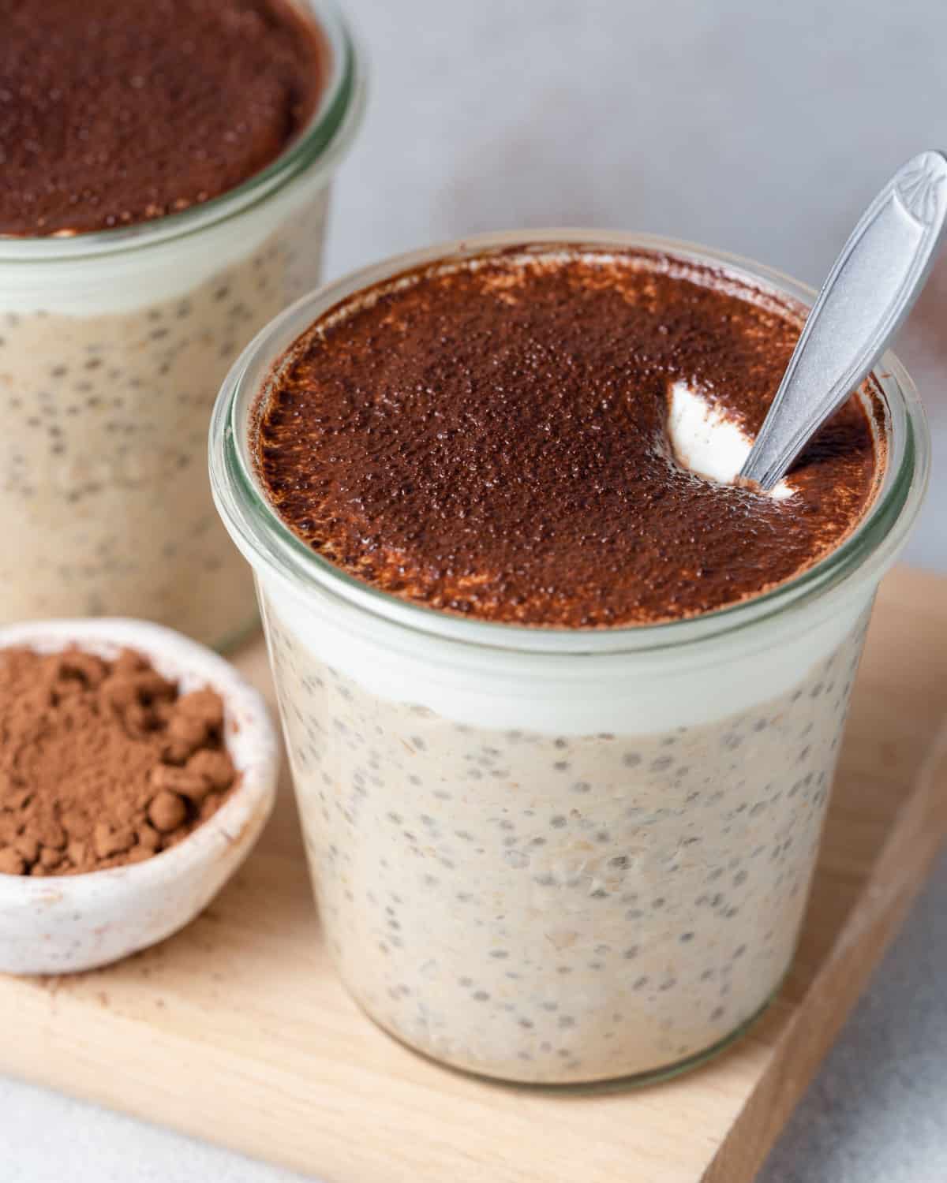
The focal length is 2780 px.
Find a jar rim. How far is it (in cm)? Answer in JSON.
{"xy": [511, 636], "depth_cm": 32.2}
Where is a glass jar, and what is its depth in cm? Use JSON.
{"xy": [560, 769], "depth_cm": 33.5}
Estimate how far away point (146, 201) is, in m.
0.403
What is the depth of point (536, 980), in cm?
36.5
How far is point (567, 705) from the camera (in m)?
0.329
